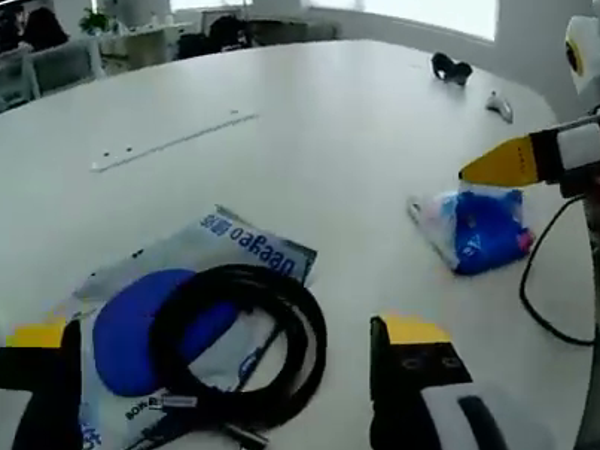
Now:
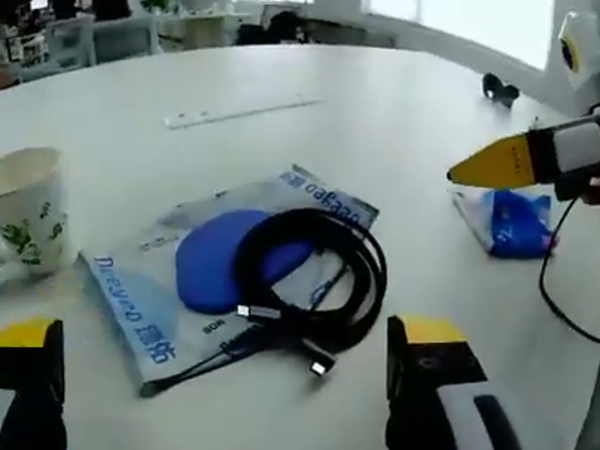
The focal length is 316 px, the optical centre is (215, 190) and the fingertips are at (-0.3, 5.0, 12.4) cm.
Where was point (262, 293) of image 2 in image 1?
[179, 375]
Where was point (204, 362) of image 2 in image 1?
out of view
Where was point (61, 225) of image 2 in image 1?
out of view
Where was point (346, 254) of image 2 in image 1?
[277, 312]
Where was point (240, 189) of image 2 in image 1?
[158, 245]
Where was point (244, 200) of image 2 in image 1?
[163, 258]
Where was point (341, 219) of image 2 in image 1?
[270, 271]
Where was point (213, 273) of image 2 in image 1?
[132, 350]
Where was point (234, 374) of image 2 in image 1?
out of view
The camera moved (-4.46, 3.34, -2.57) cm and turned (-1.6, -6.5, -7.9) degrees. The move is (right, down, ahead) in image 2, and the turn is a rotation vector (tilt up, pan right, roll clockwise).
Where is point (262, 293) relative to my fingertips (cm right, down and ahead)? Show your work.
Match in image 1: (179, 375)
Lens distortion: too large to triangulate
Depth by eye ≈ 18.4 cm
Right of the camera ≈ 2.8 cm
Down from the camera ≈ 6.2 cm
Offset = (right, down, depth) − fingertips = (2.8, 6.2, 18.4) − (-0.3, 5.0, 12.4) = (3.1, 1.2, 6.0) cm
Would the fingertips close on that exact spot? no
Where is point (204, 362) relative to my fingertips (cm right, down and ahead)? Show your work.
Match in image 1: out of view, so can't triangulate
Depth by eye ≈ 15.8 cm
Right of the camera ≈ -0.6 cm
Down from the camera ≈ 9.6 cm
Offset = (right, down, depth) − fingertips = (-0.6, 9.6, 15.8) − (-0.3, 5.0, 12.4) = (-0.3, 4.6, 3.4) cm
Would the fingertips close on that exact spot? no
